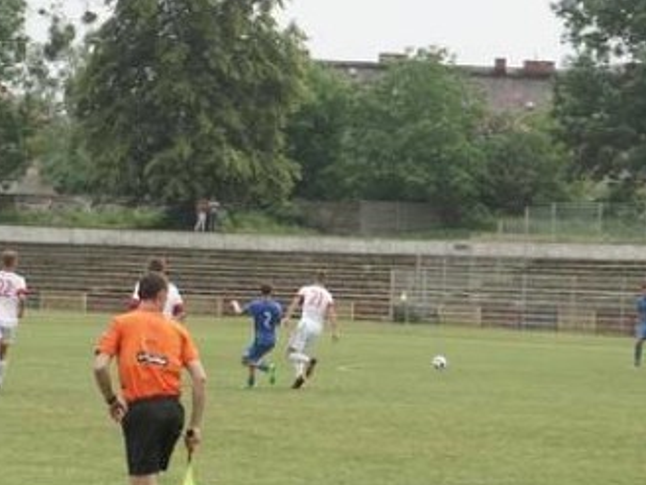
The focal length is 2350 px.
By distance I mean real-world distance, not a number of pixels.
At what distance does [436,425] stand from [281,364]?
16816 mm

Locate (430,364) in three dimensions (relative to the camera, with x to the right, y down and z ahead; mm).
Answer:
(2243, 2535, 49068)

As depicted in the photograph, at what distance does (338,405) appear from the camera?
1313 inches

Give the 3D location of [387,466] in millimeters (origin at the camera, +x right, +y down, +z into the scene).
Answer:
(646, 2230, 23426)

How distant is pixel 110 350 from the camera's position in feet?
49.2

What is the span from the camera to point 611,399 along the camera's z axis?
1475 inches

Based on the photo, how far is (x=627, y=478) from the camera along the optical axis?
2307cm

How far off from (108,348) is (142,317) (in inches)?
11.6

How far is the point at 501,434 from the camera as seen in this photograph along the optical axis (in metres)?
28.4

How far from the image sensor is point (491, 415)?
1265 inches

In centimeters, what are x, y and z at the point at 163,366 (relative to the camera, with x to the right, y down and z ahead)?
(-101, 79, 1495)

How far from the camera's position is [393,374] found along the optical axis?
43.9 meters

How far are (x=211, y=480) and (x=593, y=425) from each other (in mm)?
10487

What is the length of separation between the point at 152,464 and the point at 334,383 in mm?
24595

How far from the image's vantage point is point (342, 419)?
99.6 ft

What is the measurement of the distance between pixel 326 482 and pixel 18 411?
8856mm

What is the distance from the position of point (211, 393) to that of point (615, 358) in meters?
22.6

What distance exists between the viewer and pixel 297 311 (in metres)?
38.5
